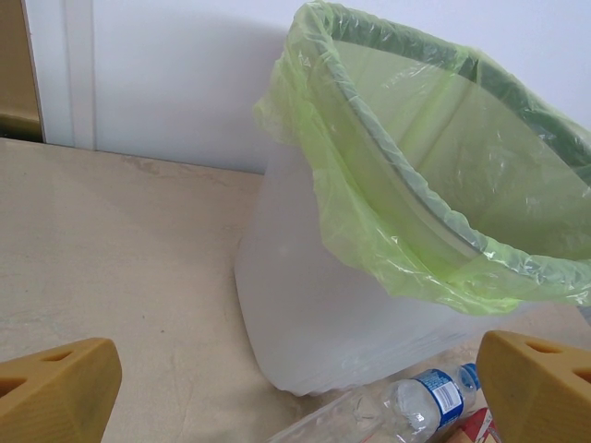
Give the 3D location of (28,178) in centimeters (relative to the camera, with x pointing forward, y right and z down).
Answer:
(43.0, -31.8, -4.9)

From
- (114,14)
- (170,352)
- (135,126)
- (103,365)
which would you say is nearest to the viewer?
(103,365)

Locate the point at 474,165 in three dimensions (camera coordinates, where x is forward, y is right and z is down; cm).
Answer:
(37.3, 19.0, -5.6)

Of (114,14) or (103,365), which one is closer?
(103,365)

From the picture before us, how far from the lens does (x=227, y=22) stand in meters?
0.420

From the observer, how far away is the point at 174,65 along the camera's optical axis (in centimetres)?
44.9

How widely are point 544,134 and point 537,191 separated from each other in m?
0.051

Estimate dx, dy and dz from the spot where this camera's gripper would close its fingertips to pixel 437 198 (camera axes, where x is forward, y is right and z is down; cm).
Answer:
(6.2, 6.2, -4.3)

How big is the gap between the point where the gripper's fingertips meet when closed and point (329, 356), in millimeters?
200

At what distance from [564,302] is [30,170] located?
535 mm

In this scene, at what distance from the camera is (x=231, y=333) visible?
0.402 meters

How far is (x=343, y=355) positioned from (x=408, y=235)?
14.8 cm

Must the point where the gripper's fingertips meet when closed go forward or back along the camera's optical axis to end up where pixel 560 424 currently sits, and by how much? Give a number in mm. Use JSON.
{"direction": "back", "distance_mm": 29}

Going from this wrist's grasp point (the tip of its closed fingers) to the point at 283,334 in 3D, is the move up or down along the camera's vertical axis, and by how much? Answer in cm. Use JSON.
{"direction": "down", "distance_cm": 6.7}

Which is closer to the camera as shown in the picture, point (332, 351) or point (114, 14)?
point (332, 351)

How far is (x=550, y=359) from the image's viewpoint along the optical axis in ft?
0.236

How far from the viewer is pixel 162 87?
470 mm

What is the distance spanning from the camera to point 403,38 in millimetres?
310

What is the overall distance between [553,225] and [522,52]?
0.332 m

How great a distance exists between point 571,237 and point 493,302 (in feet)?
0.626

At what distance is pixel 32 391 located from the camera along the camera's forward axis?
0.217ft

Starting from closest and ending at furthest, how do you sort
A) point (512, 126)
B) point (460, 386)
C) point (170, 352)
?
point (512, 126)
point (170, 352)
point (460, 386)

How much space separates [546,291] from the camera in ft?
0.516

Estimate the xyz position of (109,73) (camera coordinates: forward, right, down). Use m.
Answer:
(0.444, -0.227, -0.181)

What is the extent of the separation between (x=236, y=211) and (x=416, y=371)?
1.048 feet

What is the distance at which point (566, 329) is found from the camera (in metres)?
0.627

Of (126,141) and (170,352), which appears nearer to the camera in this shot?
(170,352)
